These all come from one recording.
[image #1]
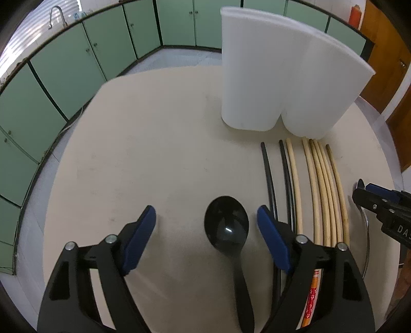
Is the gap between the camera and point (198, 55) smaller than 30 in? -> no
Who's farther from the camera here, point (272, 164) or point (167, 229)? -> point (272, 164)
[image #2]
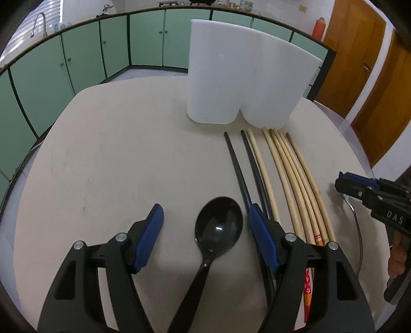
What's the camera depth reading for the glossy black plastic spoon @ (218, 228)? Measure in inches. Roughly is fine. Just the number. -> 4
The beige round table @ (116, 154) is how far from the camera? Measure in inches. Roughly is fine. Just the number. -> 6
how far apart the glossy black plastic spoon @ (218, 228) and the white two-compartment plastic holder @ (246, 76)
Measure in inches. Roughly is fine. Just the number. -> 6
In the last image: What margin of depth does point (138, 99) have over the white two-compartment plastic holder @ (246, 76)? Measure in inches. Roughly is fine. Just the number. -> 3
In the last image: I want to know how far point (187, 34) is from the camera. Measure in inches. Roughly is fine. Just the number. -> 44
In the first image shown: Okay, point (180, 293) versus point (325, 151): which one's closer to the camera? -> point (180, 293)
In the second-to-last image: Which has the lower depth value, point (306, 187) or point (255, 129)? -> point (306, 187)
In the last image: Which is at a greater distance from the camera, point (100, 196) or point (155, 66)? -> point (155, 66)
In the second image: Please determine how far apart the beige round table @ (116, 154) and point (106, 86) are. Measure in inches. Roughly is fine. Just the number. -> 8
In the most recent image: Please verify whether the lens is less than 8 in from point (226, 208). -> yes
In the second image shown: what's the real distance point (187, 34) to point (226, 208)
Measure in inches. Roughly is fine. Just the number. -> 66
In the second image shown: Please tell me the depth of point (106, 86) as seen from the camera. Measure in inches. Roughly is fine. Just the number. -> 9
